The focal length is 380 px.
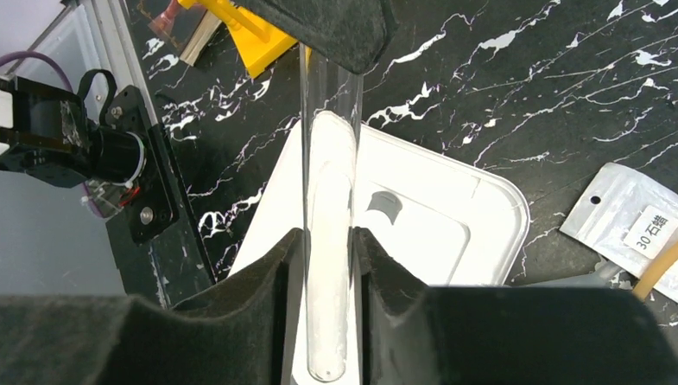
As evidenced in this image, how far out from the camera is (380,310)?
6.2 centimetres

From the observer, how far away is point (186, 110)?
44.0cm

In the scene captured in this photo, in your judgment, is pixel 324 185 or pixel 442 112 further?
pixel 442 112

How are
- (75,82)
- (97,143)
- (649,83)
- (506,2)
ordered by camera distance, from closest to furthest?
(649,83) → (506,2) → (97,143) → (75,82)

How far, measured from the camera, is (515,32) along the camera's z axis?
295 millimetres

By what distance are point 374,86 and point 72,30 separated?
1.671 feet

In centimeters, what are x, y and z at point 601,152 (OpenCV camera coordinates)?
(18.7, -2.8, 26.0)

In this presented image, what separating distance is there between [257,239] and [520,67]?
0.894ft

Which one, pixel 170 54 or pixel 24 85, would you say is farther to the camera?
pixel 170 54

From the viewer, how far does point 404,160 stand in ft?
1.025

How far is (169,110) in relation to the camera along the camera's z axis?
451 mm

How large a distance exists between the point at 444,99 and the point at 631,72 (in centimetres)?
13.1

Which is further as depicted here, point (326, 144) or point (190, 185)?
point (190, 185)

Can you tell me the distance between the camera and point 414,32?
0.332 meters

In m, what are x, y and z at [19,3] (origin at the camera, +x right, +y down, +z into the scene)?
(-0.464, -0.275, 0.548)

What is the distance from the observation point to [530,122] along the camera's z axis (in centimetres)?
28.2

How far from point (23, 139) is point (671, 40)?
50.5 cm

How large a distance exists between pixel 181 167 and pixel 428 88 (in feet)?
0.940

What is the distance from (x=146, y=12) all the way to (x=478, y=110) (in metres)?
0.442

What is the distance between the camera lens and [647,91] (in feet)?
0.830

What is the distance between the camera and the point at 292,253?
0.388 ft

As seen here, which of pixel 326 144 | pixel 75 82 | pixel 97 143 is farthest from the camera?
pixel 75 82

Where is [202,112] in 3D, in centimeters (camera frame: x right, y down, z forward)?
(-15.5, -9.1, 42.8)
